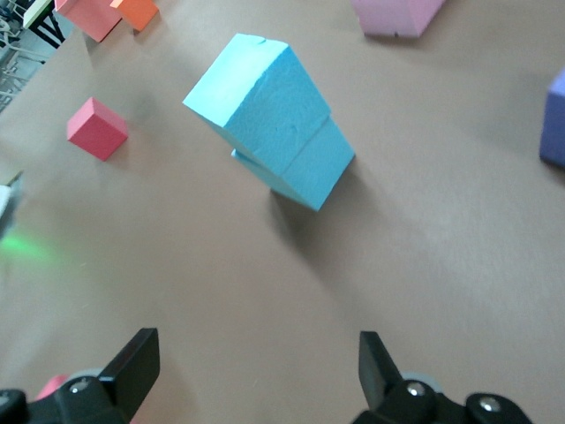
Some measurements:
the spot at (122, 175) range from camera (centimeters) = 50
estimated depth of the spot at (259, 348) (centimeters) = 26
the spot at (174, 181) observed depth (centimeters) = 42
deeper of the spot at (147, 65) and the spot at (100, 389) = spot at (147, 65)
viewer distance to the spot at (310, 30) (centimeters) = 41
